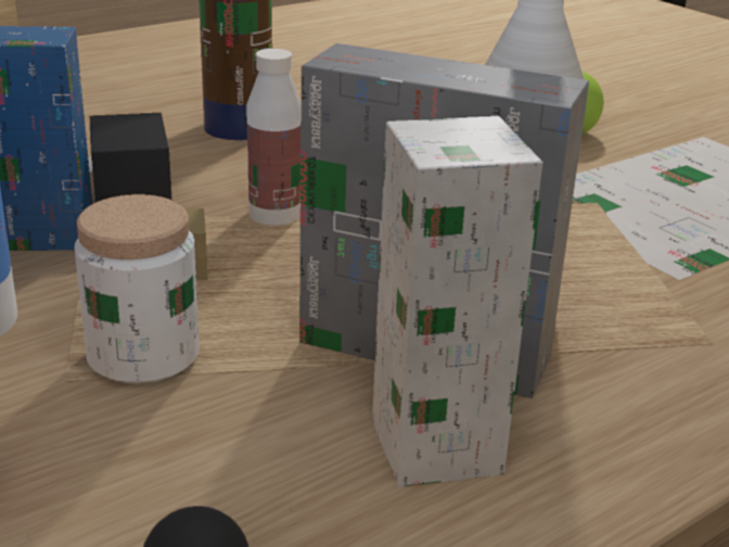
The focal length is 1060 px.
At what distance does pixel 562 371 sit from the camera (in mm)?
763

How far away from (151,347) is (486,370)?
0.771 ft

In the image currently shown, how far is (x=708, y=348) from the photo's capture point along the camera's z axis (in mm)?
797

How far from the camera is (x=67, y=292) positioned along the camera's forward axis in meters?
0.84

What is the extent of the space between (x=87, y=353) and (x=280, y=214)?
26.9 centimetres

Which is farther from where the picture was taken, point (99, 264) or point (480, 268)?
point (99, 264)

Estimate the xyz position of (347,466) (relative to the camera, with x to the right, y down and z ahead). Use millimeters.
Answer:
(-10, 120, 660)

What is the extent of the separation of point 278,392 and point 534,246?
20.2 centimetres

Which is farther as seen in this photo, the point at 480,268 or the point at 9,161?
the point at 9,161

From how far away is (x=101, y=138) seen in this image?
93.0 centimetres

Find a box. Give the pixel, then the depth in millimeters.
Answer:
(129, 155), 911 millimeters

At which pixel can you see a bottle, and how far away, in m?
(273, 141), 0.918 m

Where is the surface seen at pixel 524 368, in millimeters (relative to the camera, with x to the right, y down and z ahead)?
(109, 65, 721)

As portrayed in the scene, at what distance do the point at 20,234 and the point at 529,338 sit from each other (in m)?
0.45

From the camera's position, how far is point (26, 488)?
63.2cm

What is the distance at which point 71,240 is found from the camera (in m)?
0.90

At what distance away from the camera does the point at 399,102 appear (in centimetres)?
66.8

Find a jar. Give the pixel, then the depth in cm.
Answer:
(137, 288), 68.8 cm

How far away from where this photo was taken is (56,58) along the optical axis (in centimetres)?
82.0

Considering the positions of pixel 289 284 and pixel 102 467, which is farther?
pixel 289 284
